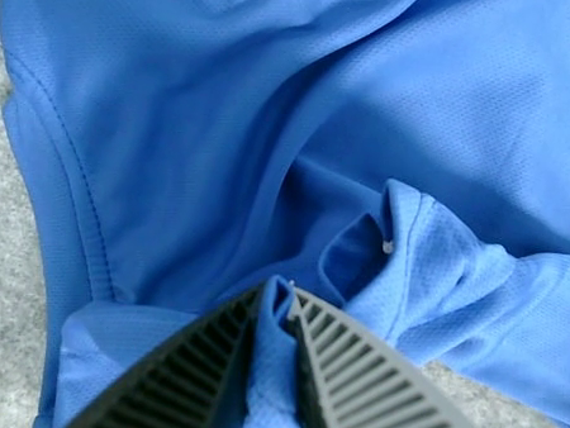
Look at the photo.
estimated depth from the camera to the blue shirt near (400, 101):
7 in
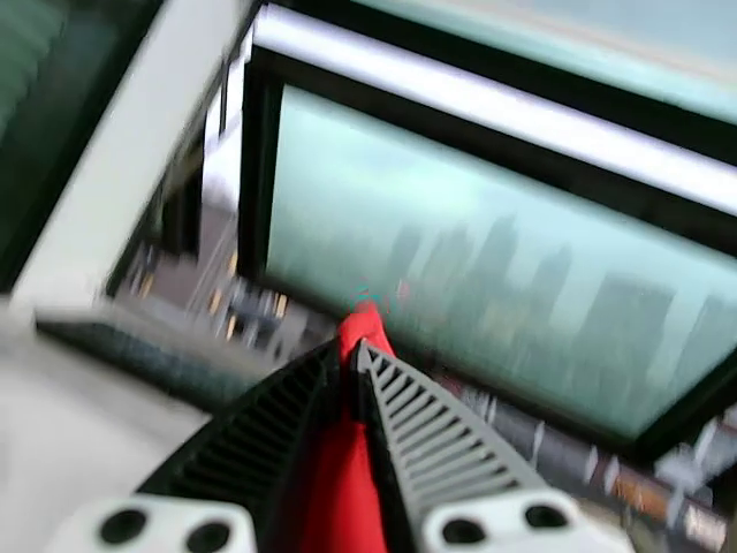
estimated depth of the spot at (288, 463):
4 in
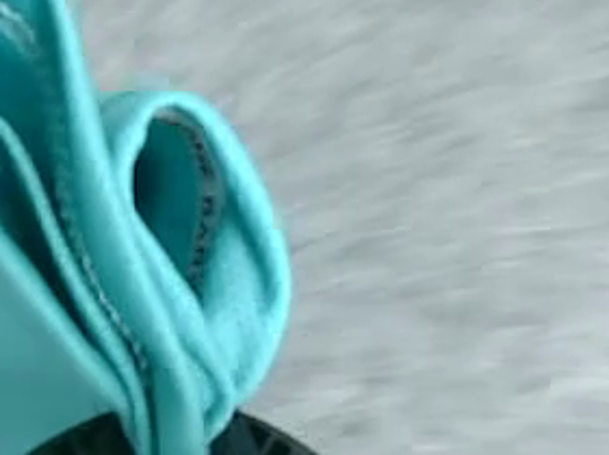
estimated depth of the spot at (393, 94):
10 in
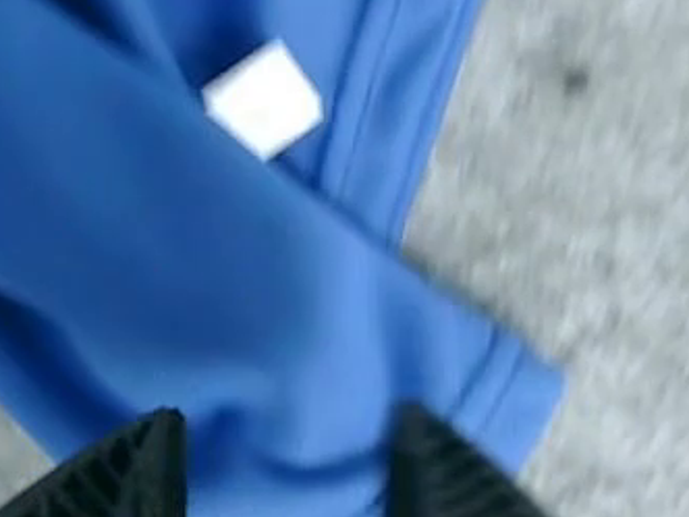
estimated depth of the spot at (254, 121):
7 in
